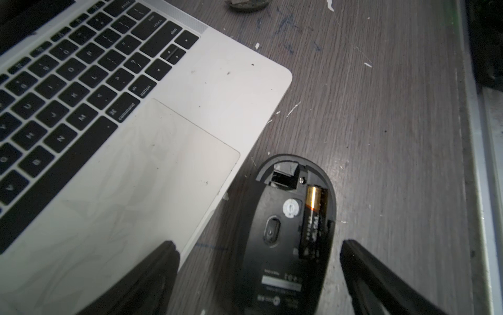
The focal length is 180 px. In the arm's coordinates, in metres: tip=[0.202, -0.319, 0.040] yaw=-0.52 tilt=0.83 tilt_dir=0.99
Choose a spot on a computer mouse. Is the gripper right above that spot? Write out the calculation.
Computer mouse: at (286, 231)
Where the gripper would land: (256, 250)
Error right in the image ~ 0.017 m
Error up in the image ~ 0.009 m
Image right, in the arm's axes = (cos(yaw), sin(yaw)) = (cos(-0.52), sin(-0.52)) = (0.868, -0.497)
Image up, in the arm's axes = (-sin(yaw), cos(yaw)) = (0.497, 0.868)
Move = error right * image right + error up * image up = 0.017 * (0.868, -0.497) + 0.009 * (0.497, 0.868) = (0.019, -0.001) m
Goal = tip + move = (0.202, -0.319) + (0.019, -0.001) = (0.221, -0.320) m
Length of the move = sqrt(0.019**2 + (-0.001)**2) = 0.019 m
Lined up (within 0.02 m)? 0.019 < 0.02, so yes
